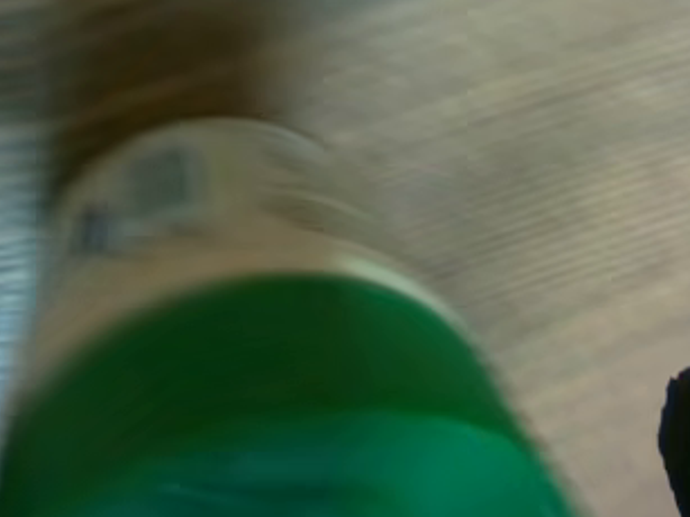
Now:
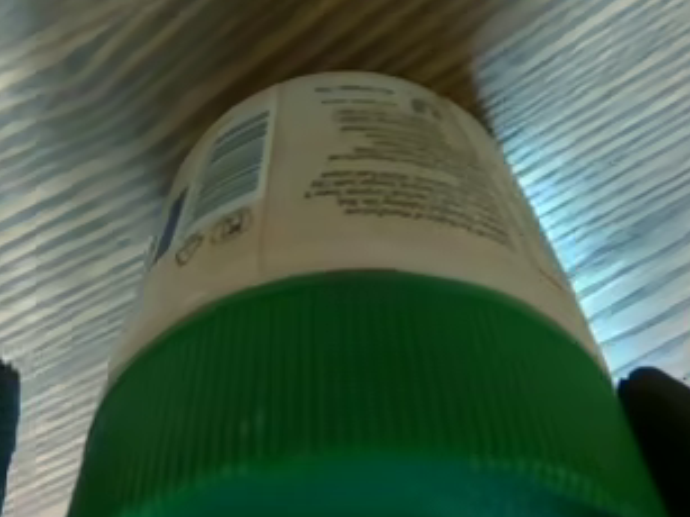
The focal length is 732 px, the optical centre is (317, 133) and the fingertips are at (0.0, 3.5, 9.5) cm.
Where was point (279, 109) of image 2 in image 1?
[206, 145]
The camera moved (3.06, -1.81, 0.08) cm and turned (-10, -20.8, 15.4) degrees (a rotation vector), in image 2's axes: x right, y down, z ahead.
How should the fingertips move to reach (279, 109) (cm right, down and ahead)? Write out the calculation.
In image 1: (206, 145)
Lens distortion: small
Without the rotation = (206, 145) rotated by (10, 20.8, -15.4) degrees = (462, 9)
Disparity in x = 462 - 279 = 183 px
Pixels from centre = 462 - 317 = 145 px
Depth = (focal length * move right - pixels from centre * move ahead) / disparity = (732 * 3.06 - 145 * 0.08) / 183 = (2239.92 - 11.6) / 183 = 2228.32 / 183 = 12.2 cm
Right of the camera = (x - centre x) * depth / focal length = (279 - 317) * 12.2 / 732 = -0.6 cm
Down from the camera = (y - centre y) * depth / focal length = (109 - 133) * 12.2 / 732 = -0.4 cm
Offset = (right, down, depth) - fingertips = (-0.6, -0.4, 12.2) - (0.0, 3.5, 9.5) = (-0.6, -3.9, 2.7) cm
Would the fingertips close on that exact spot? no
